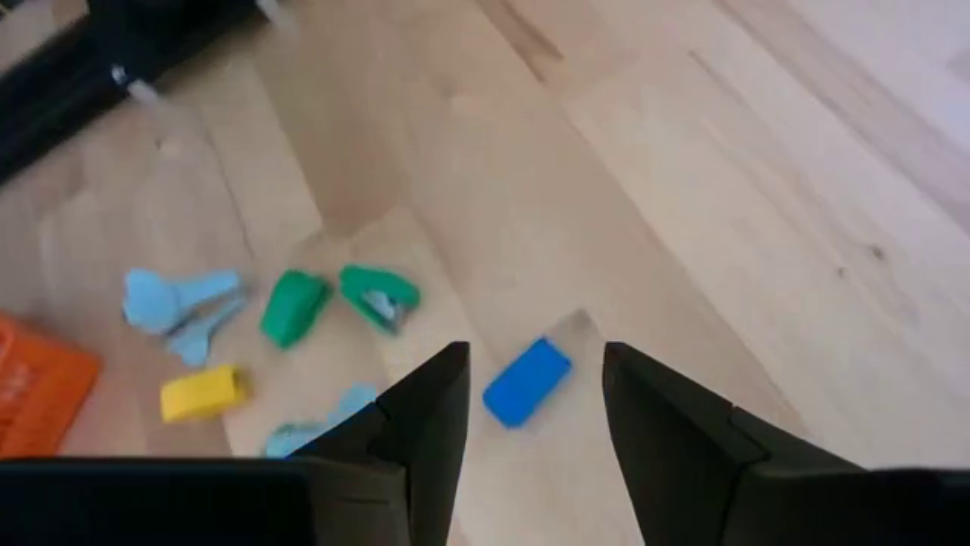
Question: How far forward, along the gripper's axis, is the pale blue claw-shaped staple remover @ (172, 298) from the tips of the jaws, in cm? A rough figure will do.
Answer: 12 cm

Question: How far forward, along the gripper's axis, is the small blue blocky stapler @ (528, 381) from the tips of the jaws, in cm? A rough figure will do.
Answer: 8 cm

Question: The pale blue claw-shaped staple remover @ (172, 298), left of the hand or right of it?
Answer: left

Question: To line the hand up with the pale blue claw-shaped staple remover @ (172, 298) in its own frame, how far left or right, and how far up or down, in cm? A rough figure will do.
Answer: 17 cm left, 4 cm down

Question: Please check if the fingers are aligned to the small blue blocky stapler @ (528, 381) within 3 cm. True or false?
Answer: false

